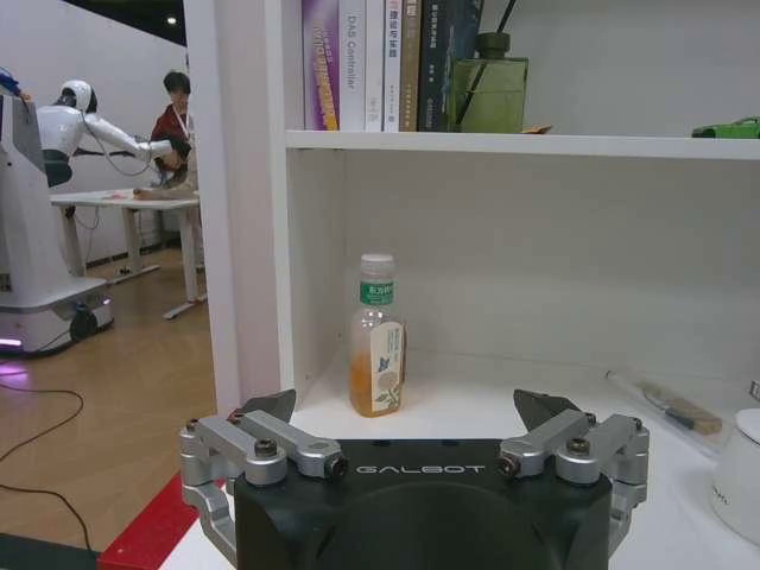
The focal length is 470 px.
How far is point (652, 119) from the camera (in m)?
0.639
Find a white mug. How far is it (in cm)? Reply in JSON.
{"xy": [734, 493], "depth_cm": 42.4}
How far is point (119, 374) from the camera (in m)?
2.292
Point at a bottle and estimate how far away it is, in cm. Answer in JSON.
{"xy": [378, 333], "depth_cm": 56.1}
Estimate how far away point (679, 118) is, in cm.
63.2
